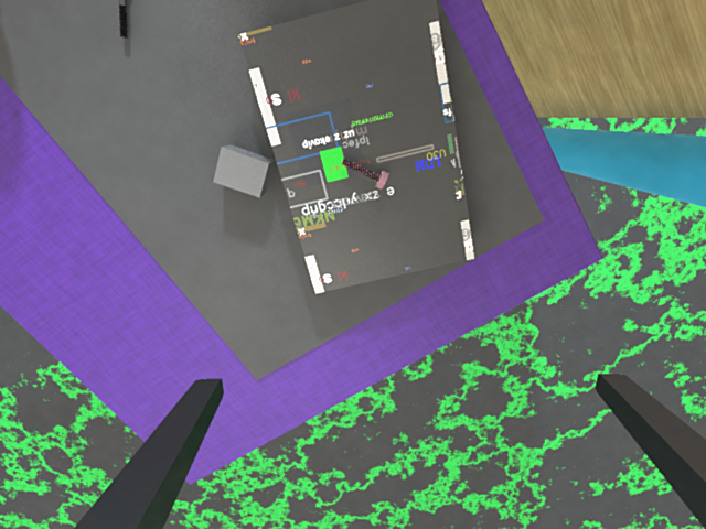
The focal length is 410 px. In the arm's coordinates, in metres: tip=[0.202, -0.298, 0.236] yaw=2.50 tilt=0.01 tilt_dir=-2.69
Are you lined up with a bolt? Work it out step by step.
Bolt: at (367, 173)
Where the gripper would land: (373, 190)
Gap right in the picture ≈ -0.005 m
Gap up in the picture ≈ 0.016 m
Picture right, in the arm's axes = (cos(yaw), sin(yaw)) = (cos(2.50), sin(2.50)) = (-0.801, 0.598)
Picture up, in the arm's axes = (-sin(yaw), cos(yaw)) = (-0.598, -0.801)
Move = gap right · picture right + gap up · picture up = -0.005 · (-0.801, 0.598) + 0.016 · (-0.598, -0.801) = (-0.006, -0.016) m
Goal = tip + move = (0.202, -0.298) + (-0.006, -0.016) = (0.196, -0.314) m
Distance to move = √((-0.006)² + (-0.016)²) = 0.017 m
Lined up (within 0.02 m)? 0.017 < 0.02, so yes
